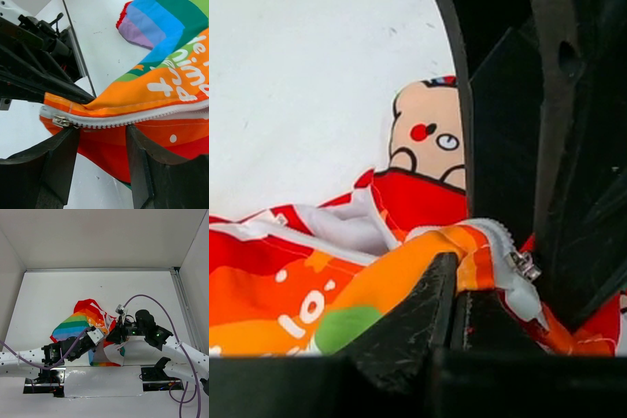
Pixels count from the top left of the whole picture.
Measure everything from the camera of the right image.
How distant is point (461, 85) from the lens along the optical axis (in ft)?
0.563

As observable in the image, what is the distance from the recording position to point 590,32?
0.103 m

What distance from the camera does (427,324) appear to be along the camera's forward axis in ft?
0.324

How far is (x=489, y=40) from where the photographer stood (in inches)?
6.41

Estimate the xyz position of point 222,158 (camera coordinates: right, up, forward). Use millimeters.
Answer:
(-172, 45, 501)

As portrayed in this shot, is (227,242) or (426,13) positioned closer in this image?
(227,242)

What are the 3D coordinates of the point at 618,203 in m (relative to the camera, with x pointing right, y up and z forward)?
(0.050, 0.001, 0.129)

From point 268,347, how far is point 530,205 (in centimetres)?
19.8

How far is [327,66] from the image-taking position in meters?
0.531

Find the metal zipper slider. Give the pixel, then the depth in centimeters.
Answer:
[520,267], 13.8 centimeters

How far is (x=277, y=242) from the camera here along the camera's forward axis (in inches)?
14.15

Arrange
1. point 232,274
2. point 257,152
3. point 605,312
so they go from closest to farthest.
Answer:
point 605,312 → point 232,274 → point 257,152

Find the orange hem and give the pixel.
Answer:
(418, 263)

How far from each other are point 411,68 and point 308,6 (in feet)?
0.542

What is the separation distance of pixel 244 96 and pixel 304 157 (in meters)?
0.111

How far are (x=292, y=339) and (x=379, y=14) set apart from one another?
36.4 centimetres

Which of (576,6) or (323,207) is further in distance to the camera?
(323,207)

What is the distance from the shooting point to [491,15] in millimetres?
161

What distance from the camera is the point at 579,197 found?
128 mm
